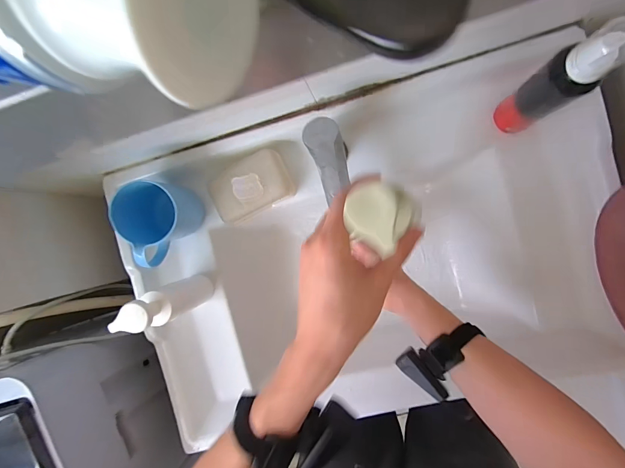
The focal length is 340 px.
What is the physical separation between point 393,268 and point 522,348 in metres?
0.40

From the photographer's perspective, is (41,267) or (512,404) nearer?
(512,404)

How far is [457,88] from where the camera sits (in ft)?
1.51

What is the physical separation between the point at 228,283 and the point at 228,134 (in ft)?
0.78

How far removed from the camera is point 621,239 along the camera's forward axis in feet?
1.23

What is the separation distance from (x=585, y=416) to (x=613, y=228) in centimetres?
22.3

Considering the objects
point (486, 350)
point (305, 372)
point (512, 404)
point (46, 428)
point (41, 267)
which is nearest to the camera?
point (305, 372)

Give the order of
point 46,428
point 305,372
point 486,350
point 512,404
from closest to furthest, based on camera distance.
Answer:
1. point 305,372
2. point 512,404
3. point 486,350
4. point 46,428

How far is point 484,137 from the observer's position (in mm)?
478

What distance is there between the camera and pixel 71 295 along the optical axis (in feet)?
1.85

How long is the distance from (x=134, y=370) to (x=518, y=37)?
0.76 m

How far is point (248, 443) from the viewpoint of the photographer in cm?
27.2

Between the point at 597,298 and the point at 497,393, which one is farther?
the point at 597,298

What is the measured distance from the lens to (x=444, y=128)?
1.604ft

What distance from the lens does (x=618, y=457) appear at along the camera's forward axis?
0.27 metres

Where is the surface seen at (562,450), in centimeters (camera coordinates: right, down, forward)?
(22.4, 19.5, 28.7)

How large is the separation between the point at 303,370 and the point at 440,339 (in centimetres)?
20.6

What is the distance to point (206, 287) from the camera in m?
0.56

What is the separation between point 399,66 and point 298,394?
16.17 inches

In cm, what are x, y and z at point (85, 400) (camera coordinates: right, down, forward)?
(-31.8, 23.5, 49.6)

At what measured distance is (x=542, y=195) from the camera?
1.513ft

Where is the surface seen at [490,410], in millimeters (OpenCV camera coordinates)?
(193, 191, 351)

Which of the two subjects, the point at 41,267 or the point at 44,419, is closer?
the point at 44,419
